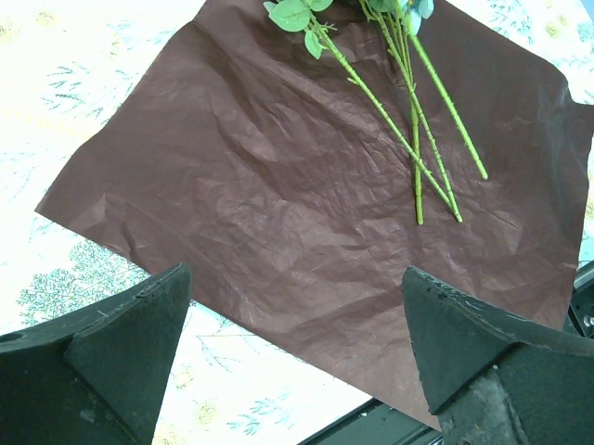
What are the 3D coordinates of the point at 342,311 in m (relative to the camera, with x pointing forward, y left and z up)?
(0.368, -0.045, -0.086)

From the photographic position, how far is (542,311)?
0.430m

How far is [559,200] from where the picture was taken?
0.498m

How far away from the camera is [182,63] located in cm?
37.5

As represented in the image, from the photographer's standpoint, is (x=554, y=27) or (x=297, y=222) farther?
(x=554, y=27)

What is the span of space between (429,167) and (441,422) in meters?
0.377

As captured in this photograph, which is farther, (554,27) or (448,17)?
(554,27)

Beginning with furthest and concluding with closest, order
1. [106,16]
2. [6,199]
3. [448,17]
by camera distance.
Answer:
[448,17], [106,16], [6,199]

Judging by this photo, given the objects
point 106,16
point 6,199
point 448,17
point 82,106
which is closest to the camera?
point 6,199

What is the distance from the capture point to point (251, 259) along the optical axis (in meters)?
0.354

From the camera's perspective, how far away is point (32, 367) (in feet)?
0.203

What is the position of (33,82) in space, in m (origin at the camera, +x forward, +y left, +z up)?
(0.332, 0.245, 0.133)

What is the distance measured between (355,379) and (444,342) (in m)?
0.278

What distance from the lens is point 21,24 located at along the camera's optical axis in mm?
341

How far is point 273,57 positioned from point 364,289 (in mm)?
279

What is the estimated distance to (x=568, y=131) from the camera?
20.85 inches

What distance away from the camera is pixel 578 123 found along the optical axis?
0.540m

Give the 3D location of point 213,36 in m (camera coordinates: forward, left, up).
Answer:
(0.393, 0.092, 0.208)

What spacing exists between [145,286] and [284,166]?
285mm

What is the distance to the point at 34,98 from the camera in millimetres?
329

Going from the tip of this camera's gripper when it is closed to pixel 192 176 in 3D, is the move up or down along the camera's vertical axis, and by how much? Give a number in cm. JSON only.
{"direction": "up", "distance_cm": 6.8}

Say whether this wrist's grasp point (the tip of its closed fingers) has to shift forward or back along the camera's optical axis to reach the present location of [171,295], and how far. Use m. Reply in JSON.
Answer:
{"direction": "back", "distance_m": 0.022}

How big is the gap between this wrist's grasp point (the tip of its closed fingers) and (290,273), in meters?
0.214

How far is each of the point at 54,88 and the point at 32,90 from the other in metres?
0.017

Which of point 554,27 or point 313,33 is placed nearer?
point 313,33

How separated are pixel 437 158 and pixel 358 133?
0.326 feet

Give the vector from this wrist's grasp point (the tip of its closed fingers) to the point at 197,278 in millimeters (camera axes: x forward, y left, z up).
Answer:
(186, 92, -29)
